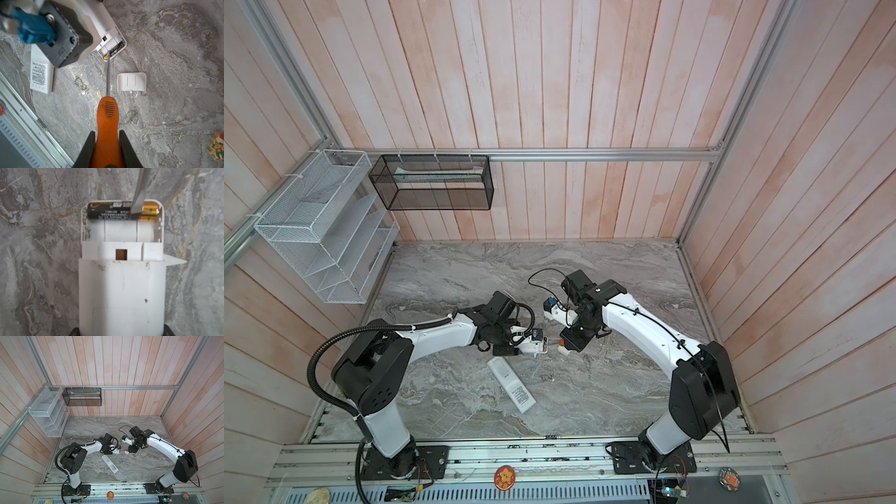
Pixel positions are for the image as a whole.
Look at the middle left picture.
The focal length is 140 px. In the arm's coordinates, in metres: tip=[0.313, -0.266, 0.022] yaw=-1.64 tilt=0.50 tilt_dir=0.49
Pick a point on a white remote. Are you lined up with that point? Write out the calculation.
White remote: at (120, 298)
Spot straight below the gripper: (118, 335)
Gap right in the image ≈ 0.004 m
Gap up in the image ≈ 0.027 m
Image right, in the arm's axes = (cos(yaw), sin(yaw)) = (cos(-1.64), sin(-1.64)) = (-0.069, -0.998)
Image up, in the arm's axes = (-sin(yaw), cos(yaw)) = (0.998, -0.069)
Move = gap right × image right + gap up × image up = 0.004 × (-0.069, -0.998) + 0.027 × (0.998, -0.069) = (0.027, -0.006) m
Target = tip + move = (0.313, -0.266) + (0.027, -0.006) = (0.340, -0.272) m
Distance to move = √(0.027² + (-0.006)²) = 0.028 m
Lined up (within 0.02 m)? 0.028 ≥ 0.02, so no
